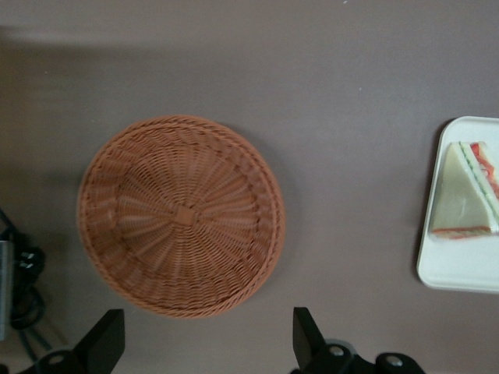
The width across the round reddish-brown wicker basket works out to 0.29 m.
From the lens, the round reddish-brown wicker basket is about 0.46 m away.
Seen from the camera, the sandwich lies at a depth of 0.41 m.
